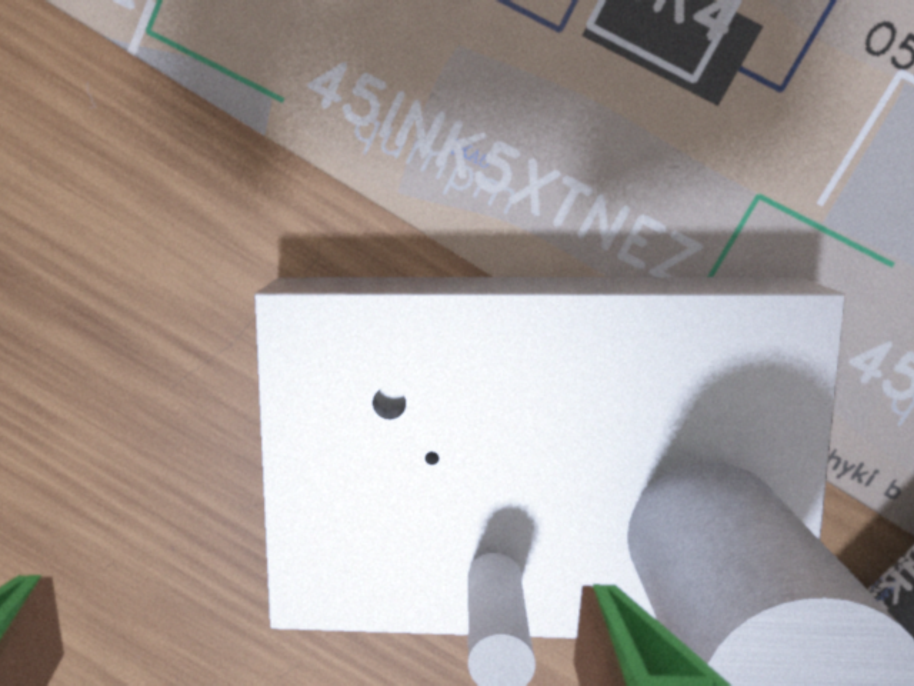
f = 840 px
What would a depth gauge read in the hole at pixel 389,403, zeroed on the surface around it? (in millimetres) 9
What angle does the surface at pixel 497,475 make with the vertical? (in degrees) 90
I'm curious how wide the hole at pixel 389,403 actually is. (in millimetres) 9
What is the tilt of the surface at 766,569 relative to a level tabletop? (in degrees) 90
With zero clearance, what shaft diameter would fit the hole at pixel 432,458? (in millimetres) 4
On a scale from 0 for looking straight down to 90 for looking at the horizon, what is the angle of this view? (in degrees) 12
